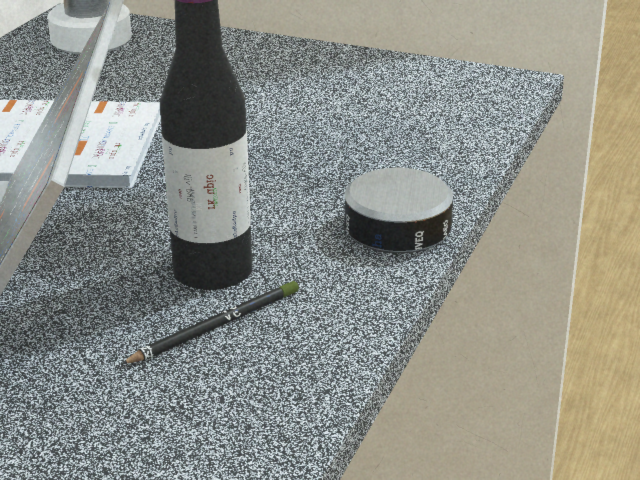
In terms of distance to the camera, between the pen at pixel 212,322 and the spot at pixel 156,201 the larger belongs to the spot at pixel 156,201.
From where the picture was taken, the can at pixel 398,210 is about 92.5 cm away.
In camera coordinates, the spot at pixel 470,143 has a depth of 110.3 cm.
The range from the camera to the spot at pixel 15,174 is 97.6 cm.
